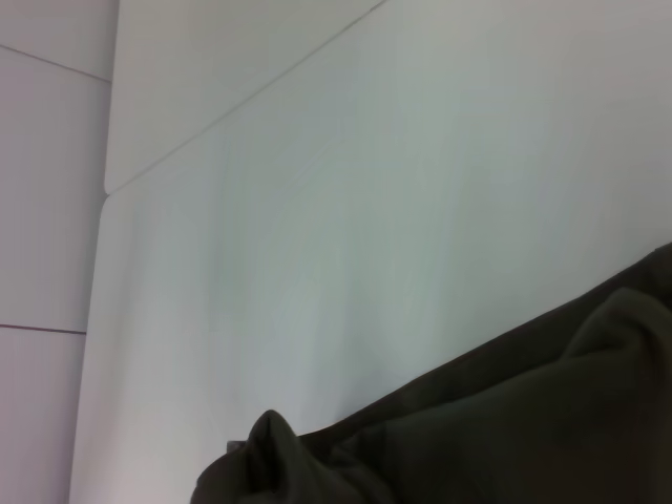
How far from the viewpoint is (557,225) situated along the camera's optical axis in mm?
334

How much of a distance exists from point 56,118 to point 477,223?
2.661 ft

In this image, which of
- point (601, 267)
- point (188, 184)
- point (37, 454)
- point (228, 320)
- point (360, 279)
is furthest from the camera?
point (37, 454)

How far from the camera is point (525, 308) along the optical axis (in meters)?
0.339

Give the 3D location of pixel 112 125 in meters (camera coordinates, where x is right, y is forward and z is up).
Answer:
(-0.351, 0.980, 0.197)

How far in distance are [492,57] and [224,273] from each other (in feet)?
1.111

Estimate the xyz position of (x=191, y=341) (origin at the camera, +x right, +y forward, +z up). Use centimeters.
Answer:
(-15.5, 65.4, -8.9)

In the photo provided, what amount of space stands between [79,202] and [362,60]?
639 millimetres

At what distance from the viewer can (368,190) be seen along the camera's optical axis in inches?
18.14

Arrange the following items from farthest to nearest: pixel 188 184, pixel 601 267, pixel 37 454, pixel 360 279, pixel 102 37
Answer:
pixel 102 37 → pixel 37 454 → pixel 188 184 → pixel 360 279 → pixel 601 267

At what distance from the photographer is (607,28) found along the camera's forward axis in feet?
1.083

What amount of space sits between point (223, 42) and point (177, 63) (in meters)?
0.125

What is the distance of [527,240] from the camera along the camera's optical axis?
0.346 m

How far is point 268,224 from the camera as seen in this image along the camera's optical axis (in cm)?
56.6

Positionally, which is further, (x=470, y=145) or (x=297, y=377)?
(x=297, y=377)

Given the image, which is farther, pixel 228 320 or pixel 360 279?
pixel 228 320

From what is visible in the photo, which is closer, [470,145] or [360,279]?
[470,145]

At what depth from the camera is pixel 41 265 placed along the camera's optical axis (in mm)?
928

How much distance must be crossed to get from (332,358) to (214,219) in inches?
10.14

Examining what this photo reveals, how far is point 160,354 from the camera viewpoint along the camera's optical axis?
2.332 feet

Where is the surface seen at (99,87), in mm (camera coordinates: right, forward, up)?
(-388, 1024, 266)

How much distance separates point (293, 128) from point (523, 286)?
28.6 centimetres

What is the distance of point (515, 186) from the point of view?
35.9cm
